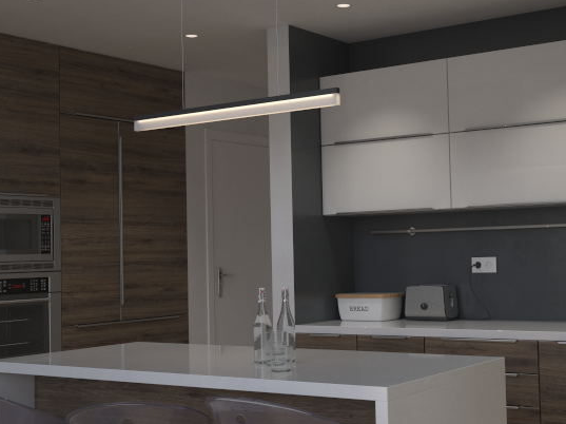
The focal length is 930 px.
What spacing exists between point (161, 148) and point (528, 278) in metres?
2.63

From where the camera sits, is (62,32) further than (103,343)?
No

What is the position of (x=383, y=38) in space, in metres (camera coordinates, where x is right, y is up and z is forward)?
(0.59, 1.02, 5.49)

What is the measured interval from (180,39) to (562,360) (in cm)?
285

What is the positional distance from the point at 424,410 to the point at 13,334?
9716mm

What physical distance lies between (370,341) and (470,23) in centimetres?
185

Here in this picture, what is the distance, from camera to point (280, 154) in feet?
17.0

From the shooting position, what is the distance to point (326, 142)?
5.33 m

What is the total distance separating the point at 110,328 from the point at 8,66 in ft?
5.46

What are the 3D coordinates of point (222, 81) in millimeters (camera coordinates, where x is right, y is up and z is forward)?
(-427, 935, 6770)

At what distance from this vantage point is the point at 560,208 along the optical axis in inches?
189

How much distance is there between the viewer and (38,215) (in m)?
9.03

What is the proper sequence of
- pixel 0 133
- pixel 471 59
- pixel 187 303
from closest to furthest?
pixel 471 59, pixel 0 133, pixel 187 303

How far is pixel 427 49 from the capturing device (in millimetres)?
5304

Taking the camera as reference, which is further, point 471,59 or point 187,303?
point 187,303

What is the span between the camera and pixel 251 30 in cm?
529

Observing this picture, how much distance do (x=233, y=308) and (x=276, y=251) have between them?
167cm

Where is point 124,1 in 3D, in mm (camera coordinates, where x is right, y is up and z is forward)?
(-775, 1038, 4691)

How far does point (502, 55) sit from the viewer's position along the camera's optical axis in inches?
184

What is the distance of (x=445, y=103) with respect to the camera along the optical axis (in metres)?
4.87

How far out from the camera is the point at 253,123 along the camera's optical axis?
7.02 metres

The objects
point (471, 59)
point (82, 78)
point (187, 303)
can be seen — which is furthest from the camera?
point (187, 303)

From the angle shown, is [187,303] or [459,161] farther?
[187,303]
